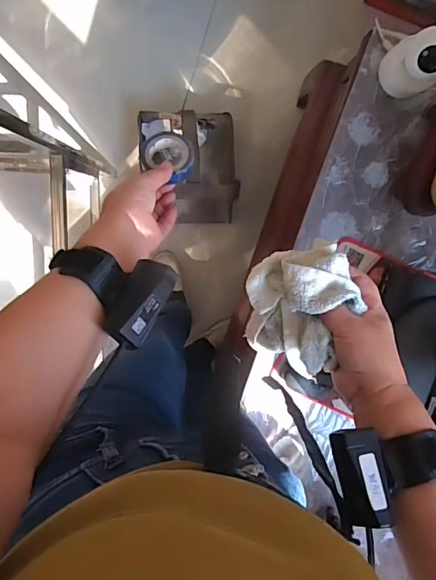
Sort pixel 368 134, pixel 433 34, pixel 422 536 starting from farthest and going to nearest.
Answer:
pixel 368 134, pixel 433 34, pixel 422 536

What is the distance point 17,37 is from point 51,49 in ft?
0.275

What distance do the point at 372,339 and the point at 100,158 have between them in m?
0.947

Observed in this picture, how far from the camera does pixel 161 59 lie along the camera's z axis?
43.69 inches

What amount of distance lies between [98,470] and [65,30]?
111.2 centimetres

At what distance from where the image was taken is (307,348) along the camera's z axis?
41.7 cm

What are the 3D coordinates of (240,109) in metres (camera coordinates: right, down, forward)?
(0.058, -0.467, 1.143)

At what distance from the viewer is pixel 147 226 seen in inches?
16.86

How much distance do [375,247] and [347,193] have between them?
0.368ft

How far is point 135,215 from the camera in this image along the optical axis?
1.373 feet

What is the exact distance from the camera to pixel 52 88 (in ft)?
3.609

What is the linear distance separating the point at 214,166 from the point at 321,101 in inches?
13.42

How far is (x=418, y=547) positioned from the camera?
0.347 metres

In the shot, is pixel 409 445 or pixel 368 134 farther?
pixel 368 134

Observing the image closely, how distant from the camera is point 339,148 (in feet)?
2.499

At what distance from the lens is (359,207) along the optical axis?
0.784 meters

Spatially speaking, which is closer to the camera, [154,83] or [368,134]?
[368,134]

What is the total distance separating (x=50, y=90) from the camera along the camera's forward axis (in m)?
1.101

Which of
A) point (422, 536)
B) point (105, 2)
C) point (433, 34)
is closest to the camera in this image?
point (422, 536)

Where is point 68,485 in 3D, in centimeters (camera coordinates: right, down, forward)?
(-12.7, 16.5, 38.7)

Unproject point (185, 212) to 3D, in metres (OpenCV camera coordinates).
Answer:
(-0.084, -0.205, 1.169)

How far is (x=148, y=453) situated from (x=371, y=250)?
0.567m

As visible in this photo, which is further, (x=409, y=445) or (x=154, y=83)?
(x=154, y=83)
